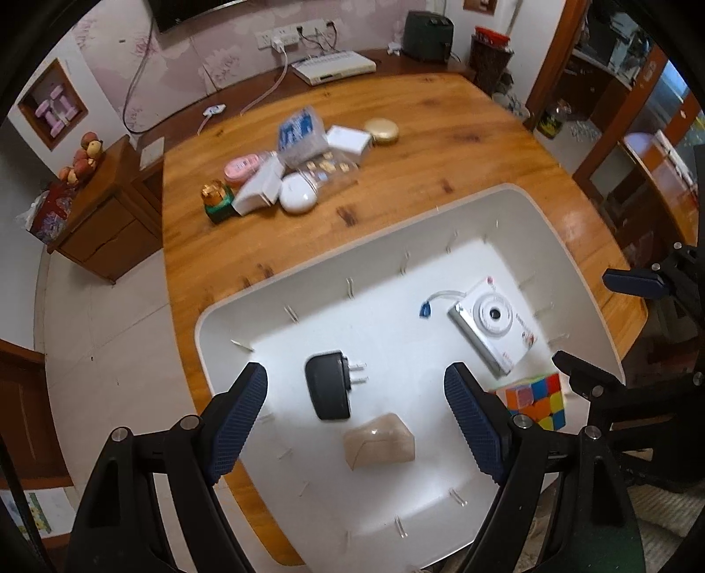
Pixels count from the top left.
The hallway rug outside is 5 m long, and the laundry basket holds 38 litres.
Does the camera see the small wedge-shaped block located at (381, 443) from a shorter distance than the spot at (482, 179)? Yes
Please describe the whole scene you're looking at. I see a room with pale floor tiles and a patterned pink wall, with a wooden table in the middle. A white tray with rounded corners sits on the table, and small boxes and packages are gathered near the far side. Dark gripper parts come into view from the bottom and right edges.
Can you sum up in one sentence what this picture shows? It shows a wooden table in a home, with a white tray holding a few small items and a cluster of other things behind it.
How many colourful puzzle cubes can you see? I can see one puzzle cube.
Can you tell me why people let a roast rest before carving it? Resting lets the juices settle, so less runs out when the meat is cut.
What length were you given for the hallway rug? 5 m.
